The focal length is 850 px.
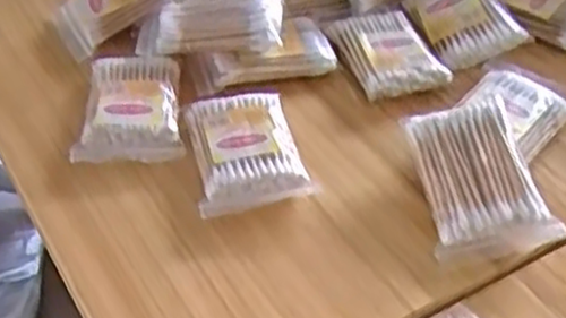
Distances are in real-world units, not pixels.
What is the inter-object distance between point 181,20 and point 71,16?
10.0cm

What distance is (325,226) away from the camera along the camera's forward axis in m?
0.457

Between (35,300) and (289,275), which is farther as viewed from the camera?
(35,300)

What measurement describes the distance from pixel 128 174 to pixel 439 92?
20.1cm

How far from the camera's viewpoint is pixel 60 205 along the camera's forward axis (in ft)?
1.553

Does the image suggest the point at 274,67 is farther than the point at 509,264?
Yes

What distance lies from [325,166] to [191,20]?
138 millimetres

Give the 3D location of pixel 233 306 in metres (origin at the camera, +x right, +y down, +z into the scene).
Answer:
(-0.025, 0.074, 0.430)

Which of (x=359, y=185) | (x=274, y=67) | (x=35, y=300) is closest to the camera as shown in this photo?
(x=359, y=185)

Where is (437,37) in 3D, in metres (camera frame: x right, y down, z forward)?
(0.103, -0.081, 0.577)

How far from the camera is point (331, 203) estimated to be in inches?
18.52

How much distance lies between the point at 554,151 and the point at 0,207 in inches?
27.13

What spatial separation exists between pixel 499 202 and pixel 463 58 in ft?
0.464

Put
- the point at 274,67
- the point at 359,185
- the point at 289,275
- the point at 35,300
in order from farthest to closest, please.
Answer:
the point at 35,300 > the point at 274,67 > the point at 359,185 > the point at 289,275

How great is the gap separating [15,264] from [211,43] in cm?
55.0

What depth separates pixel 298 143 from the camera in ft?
1.642

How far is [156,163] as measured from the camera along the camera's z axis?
0.497 m

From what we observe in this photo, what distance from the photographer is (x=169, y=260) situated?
0.453m

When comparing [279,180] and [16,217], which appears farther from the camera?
[16,217]

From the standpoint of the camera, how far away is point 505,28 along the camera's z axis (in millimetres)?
568

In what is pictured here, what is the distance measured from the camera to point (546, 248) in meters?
0.459

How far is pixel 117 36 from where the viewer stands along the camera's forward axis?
58.9cm

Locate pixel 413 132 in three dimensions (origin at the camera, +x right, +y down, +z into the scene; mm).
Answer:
(72, -14, 479)
